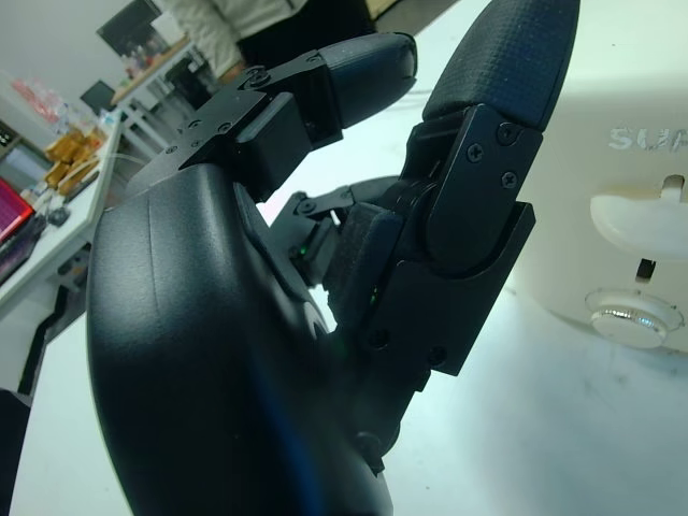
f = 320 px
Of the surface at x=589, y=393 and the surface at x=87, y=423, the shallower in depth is the surface at x=589, y=393.
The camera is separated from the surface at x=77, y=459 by 364 mm.
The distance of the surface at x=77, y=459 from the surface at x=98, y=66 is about 3752 mm.
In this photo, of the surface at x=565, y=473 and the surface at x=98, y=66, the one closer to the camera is the surface at x=565, y=473.
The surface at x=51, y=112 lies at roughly 1792 mm from the camera.
